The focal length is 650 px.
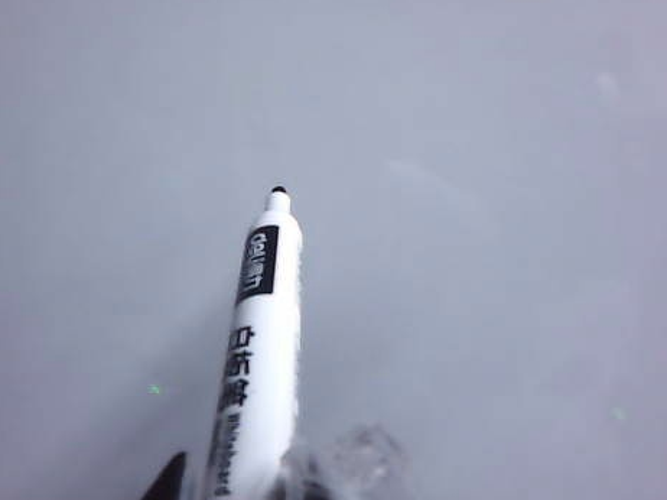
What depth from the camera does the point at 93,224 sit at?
0.290 metres

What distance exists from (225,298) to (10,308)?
108 millimetres

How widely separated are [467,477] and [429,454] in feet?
0.051

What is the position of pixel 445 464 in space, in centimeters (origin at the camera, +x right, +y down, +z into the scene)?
(4.2, 8.0, 25.5)

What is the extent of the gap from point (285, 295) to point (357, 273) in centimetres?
12.2

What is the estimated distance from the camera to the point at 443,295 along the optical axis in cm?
25.0

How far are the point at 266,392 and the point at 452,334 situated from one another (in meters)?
0.142

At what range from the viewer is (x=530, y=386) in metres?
0.242

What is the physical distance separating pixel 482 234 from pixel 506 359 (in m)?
0.046

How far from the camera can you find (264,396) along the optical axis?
118 millimetres

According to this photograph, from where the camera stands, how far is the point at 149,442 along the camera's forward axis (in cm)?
29.4

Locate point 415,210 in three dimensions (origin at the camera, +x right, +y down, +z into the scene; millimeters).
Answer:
(32, -15, 255)

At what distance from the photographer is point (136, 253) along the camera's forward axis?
286 millimetres

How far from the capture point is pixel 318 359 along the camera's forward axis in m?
0.263

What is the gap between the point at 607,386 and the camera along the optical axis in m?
0.237

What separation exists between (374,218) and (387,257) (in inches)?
0.64

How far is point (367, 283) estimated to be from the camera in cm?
25.6

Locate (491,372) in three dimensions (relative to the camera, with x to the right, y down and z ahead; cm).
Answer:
(5.7, 4.4, 24.6)
